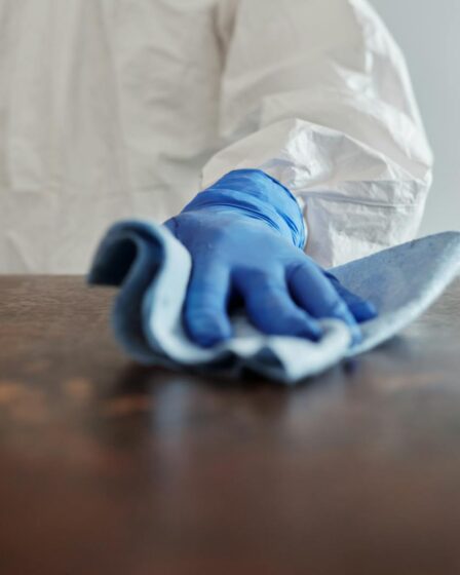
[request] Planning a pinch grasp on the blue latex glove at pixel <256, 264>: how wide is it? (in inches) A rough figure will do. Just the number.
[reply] 4
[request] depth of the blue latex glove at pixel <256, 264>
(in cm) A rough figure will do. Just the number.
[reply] 74
